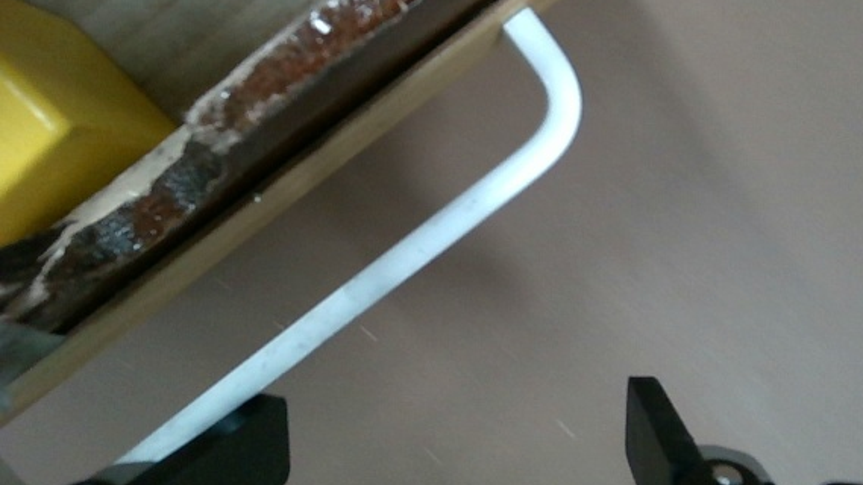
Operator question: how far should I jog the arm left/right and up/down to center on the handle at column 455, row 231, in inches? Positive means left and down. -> -0.1, -2.3
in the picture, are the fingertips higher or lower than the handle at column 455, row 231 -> lower
